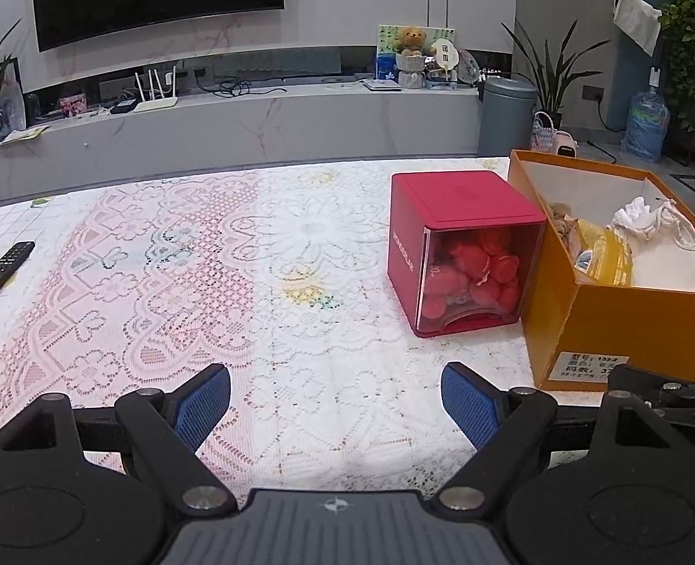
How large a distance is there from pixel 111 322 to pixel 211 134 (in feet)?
4.692

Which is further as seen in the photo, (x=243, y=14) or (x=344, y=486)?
(x=243, y=14)

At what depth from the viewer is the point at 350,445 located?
0.305 metres

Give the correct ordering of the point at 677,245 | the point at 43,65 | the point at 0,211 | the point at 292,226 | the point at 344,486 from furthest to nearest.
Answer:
the point at 43,65 → the point at 0,211 → the point at 292,226 → the point at 677,245 → the point at 344,486

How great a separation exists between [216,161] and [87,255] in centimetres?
131.7

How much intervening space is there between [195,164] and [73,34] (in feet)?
2.741

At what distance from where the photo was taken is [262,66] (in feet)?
5.758

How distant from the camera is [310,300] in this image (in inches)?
17.25

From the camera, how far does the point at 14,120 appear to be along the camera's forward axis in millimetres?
1532

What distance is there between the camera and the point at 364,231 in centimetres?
54.4

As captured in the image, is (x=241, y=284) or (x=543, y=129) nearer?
(x=241, y=284)

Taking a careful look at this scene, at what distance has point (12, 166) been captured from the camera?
4.958 ft

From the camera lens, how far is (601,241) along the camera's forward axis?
13.99 inches

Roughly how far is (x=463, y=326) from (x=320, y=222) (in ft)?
0.804

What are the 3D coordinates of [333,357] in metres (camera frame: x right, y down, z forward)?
(-0.012, 0.065, 0.376)

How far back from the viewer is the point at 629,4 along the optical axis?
1.644 meters

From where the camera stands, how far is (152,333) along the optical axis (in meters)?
0.393

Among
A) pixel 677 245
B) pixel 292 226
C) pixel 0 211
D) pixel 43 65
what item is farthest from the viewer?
pixel 43 65

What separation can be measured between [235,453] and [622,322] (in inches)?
11.94

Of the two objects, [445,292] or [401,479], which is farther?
[445,292]

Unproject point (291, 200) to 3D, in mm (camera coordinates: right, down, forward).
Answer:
(-79, -115, 613)

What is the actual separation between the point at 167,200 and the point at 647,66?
2706mm

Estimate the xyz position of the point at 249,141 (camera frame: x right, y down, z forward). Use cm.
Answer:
(-39.4, -57.1, 169.8)
